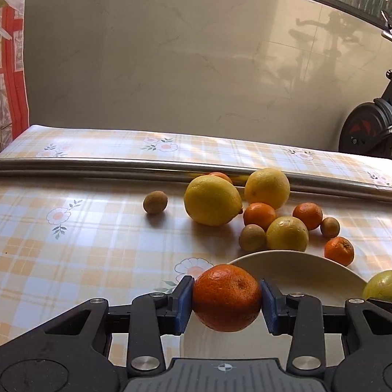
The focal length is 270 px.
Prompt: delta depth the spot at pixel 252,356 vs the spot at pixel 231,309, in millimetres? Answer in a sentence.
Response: The spot at pixel 252,356 is farther by 69 mm.

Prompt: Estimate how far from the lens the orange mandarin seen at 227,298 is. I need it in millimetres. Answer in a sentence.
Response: I'd say 117 mm.

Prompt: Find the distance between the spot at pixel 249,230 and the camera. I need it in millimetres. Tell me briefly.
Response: 279 mm, roughly.

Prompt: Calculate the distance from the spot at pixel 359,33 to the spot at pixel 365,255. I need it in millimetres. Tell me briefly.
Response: Estimated: 1518 mm.

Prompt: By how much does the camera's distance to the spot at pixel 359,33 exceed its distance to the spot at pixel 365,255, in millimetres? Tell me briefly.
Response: About 865 mm.

